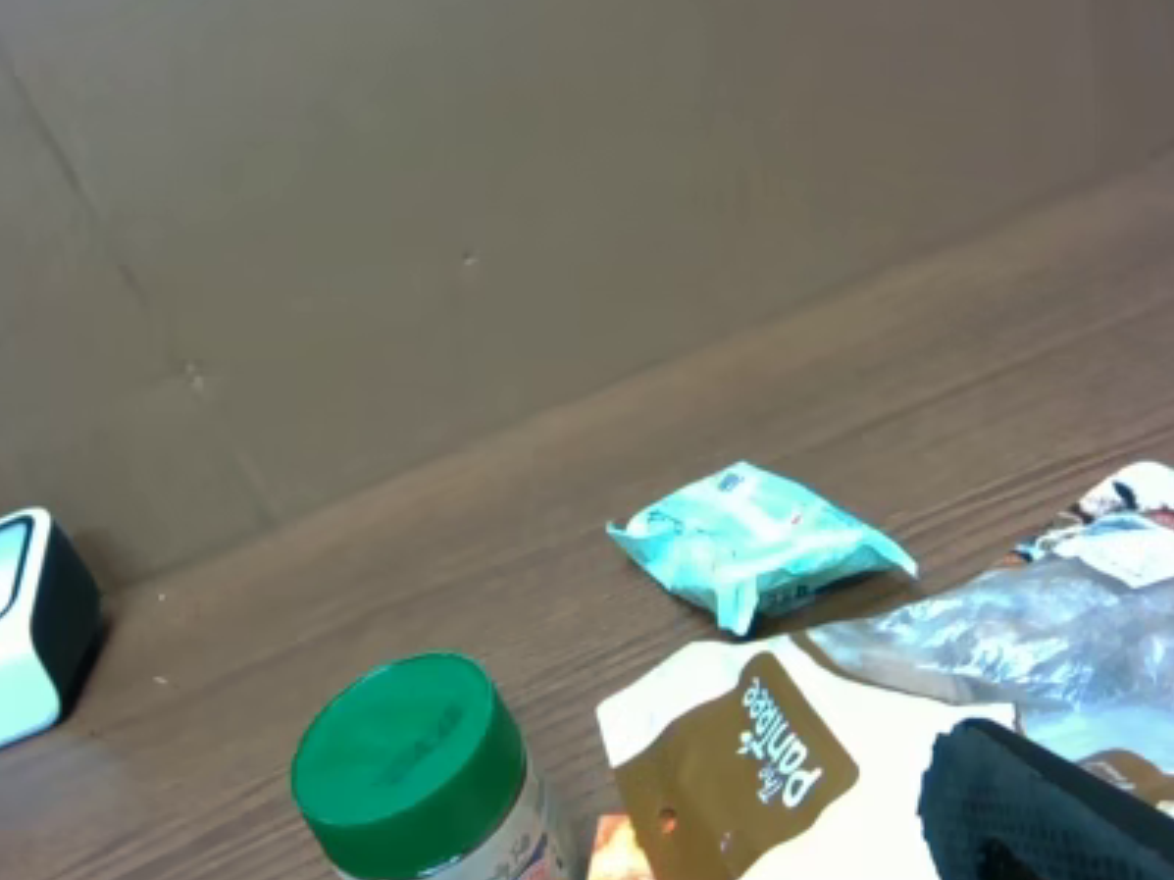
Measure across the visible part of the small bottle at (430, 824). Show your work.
Physical size ≈ 6.1 cm
Edges: (337, 868), (537, 775)
Apparent size = √((537 - 337)² + (868 - 775)²) = 221 px
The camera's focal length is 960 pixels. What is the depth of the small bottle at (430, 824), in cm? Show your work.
Depth = focal length × physical size / apparent size = 960 × 6.1 / 221 = 26.5 cm
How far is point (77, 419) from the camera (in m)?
0.630
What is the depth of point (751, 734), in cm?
28.5
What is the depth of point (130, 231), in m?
0.585
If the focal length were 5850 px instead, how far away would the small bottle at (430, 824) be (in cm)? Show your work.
Depth = focal length × physical size / apparent size = 5850 × 6.1 / 221 = 161.5 cm
